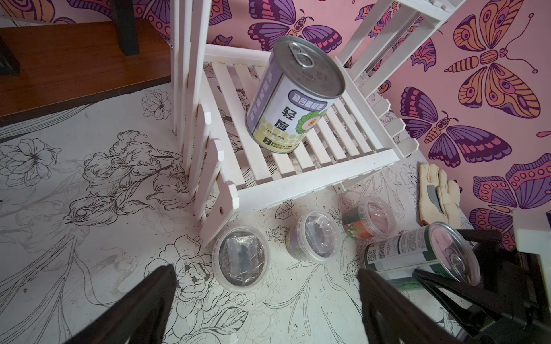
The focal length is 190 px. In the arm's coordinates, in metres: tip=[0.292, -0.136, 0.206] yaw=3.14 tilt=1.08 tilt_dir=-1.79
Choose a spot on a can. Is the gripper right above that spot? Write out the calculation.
Can: at (301, 87)
Going straight down, the gripper lands at: (210, 291)
Offset right in the picture ≈ 0.023 m
Offset up in the picture ≈ 0.126 m
Picture right, in the arm's axes = (cos(yaw), sin(yaw)) = (cos(3.14), sin(3.14)) = (-1.000, 0.002)
Picture up, in the arm's axes = (-sin(yaw), cos(yaw)) = (-0.002, -1.000)
Move = offset right × picture right + offset up × picture up = 0.023 × (-1.000, 0.002) + 0.126 × (-0.002, -1.000) = (-0.023, -0.126) m
Target = tip + move = (0.292, -0.136) + (-0.023, -0.126) = (0.269, -0.262) m
Distance to move = √((-0.023)² + (-0.126)²) = 0.128 m
Lined up (within 0.02 m)? 0.128 ≥ 0.02, so no
